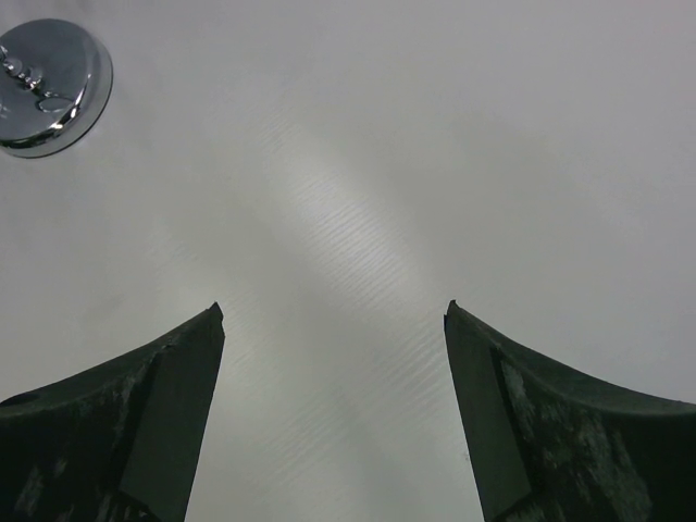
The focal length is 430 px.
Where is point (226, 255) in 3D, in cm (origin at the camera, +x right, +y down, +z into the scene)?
(-10.6, -0.7, 36.4)

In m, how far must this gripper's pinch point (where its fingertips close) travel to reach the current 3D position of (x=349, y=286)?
0.191

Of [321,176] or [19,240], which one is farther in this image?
[19,240]

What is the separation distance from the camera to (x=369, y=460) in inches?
12.15

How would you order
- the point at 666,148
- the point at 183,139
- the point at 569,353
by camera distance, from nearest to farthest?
1. the point at 569,353
2. the point at 666,148
3. the point at 183,139

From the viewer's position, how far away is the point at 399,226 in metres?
0.345

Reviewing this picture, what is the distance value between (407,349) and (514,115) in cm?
21.1

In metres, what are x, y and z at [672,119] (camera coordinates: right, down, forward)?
(0.251, -0.113, 0.329)

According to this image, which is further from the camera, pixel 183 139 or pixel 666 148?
pixel 183 139

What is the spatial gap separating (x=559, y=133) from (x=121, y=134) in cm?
39.8

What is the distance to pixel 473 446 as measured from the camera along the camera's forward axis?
117mm

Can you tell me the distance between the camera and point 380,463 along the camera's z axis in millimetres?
307

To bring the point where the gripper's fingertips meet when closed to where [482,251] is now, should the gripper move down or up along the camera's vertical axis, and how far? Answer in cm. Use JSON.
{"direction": "up", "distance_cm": 2.9}

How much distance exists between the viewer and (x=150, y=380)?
0.097m

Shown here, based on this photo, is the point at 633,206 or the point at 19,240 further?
the point at 19,240

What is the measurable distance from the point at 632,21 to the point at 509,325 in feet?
0.913

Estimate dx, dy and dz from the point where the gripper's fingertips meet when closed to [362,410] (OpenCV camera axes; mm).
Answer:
(15, 90, 168)

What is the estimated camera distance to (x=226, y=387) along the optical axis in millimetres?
337

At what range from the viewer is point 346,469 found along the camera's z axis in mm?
310

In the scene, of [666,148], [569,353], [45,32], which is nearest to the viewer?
[569,353]

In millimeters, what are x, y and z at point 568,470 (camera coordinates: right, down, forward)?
(33, 31, 64)

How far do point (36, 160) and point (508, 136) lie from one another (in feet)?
1.471

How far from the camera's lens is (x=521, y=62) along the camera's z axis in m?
0.361

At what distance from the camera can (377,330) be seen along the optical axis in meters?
0.329

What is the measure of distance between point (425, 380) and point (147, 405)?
9.77 inches

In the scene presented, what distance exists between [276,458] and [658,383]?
276mm

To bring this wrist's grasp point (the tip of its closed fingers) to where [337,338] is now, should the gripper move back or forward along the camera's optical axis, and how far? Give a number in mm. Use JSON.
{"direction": "forward", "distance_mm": 183}
